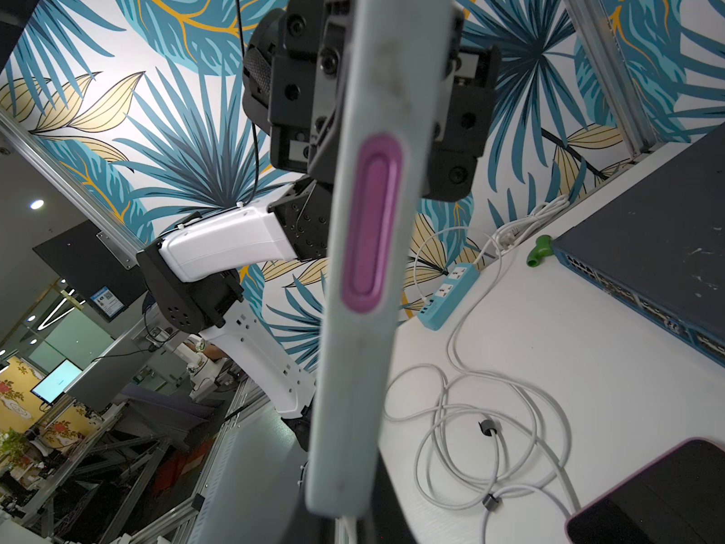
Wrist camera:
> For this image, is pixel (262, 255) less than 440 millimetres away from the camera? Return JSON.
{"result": true}
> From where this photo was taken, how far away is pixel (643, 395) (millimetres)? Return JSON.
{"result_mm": 352}
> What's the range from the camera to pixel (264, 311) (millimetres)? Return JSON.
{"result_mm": 809}
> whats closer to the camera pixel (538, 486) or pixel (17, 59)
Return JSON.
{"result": "pixel (538, 486)"}
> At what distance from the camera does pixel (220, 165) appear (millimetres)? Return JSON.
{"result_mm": 658}
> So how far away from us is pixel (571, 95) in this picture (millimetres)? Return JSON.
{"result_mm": 637}
